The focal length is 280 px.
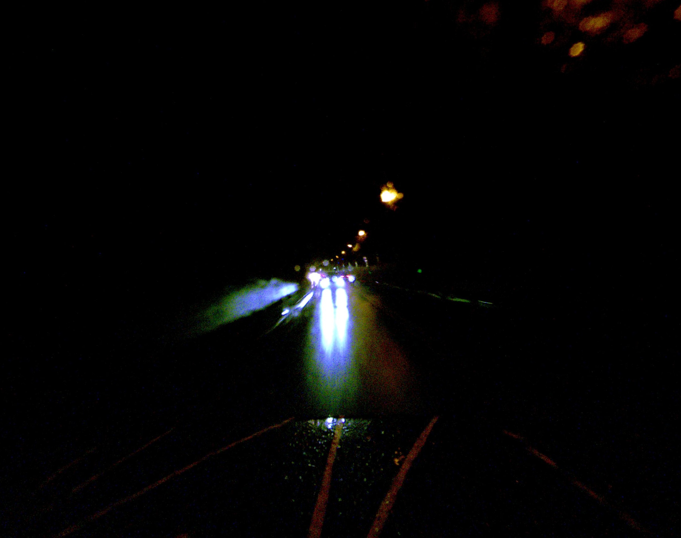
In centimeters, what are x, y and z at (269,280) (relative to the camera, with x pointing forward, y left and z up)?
(1361, 343, -55)

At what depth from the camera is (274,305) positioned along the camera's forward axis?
13.6m

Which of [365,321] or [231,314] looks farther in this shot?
[365,321]

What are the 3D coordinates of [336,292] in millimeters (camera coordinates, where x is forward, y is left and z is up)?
(28266, 401, -2369)

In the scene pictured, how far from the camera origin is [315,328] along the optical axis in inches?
331

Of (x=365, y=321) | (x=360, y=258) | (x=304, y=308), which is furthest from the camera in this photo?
(x=360, y=258)

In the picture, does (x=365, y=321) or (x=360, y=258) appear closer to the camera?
(x=365, y=321)

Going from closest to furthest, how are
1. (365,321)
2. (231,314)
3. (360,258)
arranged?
(231,314) → (365,321) → (360,258)

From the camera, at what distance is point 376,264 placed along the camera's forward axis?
4334cm

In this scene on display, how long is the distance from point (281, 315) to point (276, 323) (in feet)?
5.01

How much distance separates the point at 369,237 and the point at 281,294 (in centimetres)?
1383

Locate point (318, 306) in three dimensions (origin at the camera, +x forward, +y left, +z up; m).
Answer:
(14.28, 1.15, -1.90)

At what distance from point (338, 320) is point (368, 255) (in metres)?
38.4

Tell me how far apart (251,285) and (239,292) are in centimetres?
130

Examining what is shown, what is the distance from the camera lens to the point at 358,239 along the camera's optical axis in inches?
1131

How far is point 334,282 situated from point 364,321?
18.8 meters

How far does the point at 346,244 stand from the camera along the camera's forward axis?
1303 inches

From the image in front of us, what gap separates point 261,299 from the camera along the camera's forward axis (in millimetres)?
11582

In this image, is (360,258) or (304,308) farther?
(360,258)

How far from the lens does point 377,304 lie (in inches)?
546

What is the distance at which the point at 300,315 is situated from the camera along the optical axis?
37.1ft

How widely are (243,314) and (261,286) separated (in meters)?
2.70

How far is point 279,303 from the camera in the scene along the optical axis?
14.2 meters
